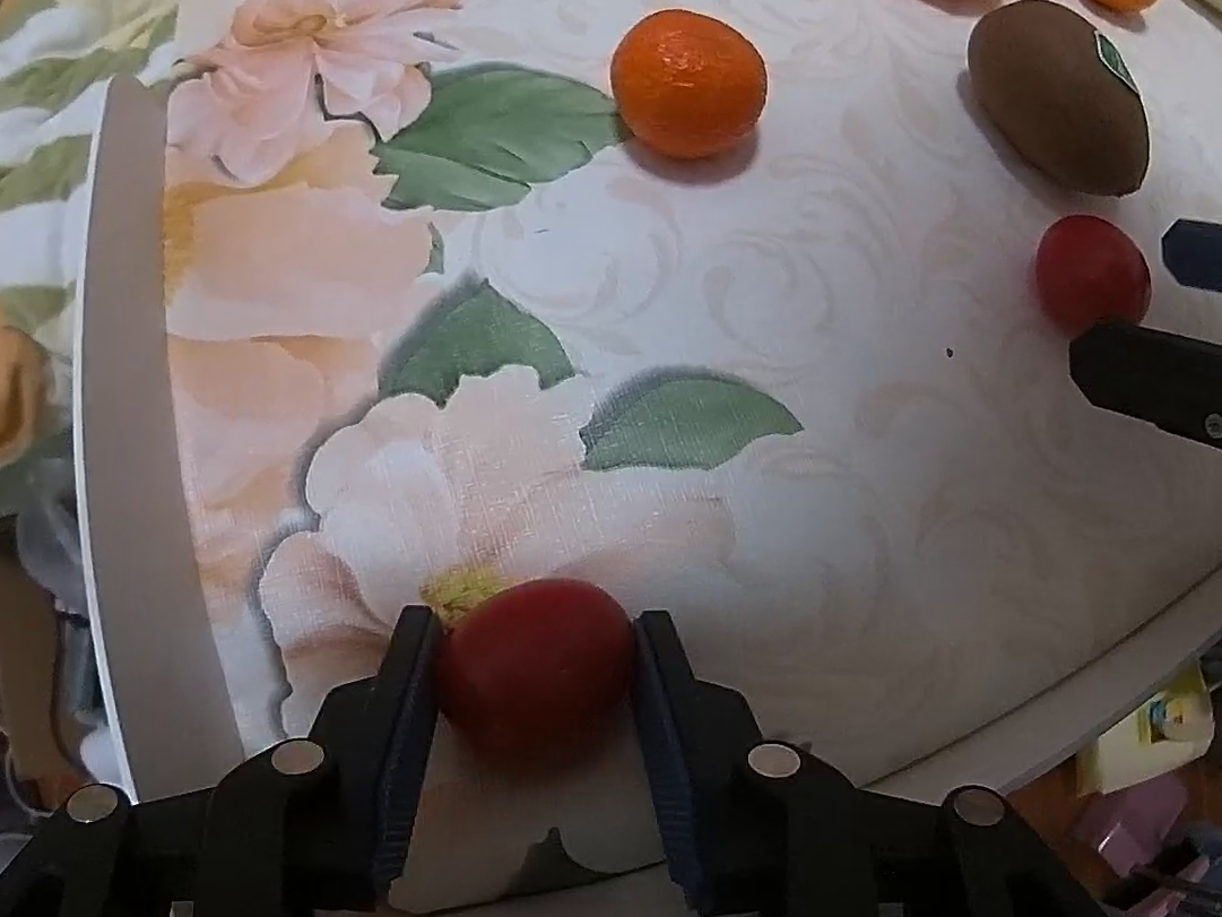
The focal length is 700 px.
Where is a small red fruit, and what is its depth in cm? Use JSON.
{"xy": [538, 669], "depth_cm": 10.0}
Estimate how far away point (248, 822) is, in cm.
6.3
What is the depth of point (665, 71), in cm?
12.9
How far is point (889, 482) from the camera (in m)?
0.131
